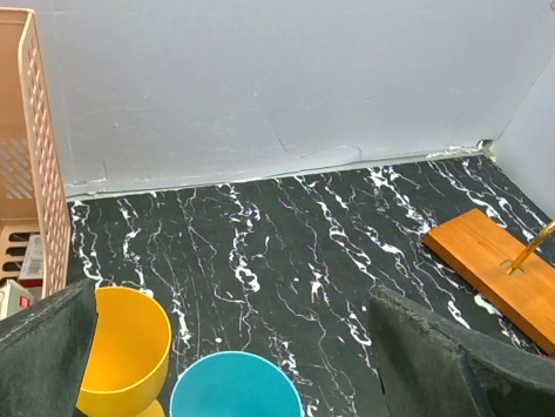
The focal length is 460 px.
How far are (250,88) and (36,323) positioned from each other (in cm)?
58.2

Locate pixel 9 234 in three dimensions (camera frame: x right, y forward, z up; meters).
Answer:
(-0.332, 0.540, -0.031)

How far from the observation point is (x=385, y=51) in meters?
0.704

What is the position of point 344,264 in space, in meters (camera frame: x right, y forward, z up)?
(0.088, 0.622, -0.076)

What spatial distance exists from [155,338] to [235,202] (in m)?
0.351

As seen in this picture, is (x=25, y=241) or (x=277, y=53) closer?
(x=25, y=241)

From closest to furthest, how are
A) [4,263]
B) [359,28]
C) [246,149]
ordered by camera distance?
[4,263]
[359,28]
[246,149]

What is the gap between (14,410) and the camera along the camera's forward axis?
0.289 ft

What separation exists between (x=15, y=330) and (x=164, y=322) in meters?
0.235

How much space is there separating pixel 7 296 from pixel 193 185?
323 mm

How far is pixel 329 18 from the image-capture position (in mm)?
631

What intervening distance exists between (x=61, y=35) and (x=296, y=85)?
0.318 meters

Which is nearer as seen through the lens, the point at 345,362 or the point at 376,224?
the point at 345,362

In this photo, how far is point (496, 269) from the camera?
64.4 cm

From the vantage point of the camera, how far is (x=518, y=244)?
2.260 ft

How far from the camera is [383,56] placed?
0.708 meters

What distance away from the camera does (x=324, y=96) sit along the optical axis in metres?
0.712

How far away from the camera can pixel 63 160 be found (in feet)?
1.988

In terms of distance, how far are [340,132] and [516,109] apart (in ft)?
1.226

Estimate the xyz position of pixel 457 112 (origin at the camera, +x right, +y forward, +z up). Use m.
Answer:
(0.316, 0.854, 0.169)

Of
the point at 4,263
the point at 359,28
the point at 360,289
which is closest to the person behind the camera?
the point at 4,263

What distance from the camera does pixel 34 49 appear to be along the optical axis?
39.6cm

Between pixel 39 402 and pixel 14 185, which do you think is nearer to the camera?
pixel 39 402
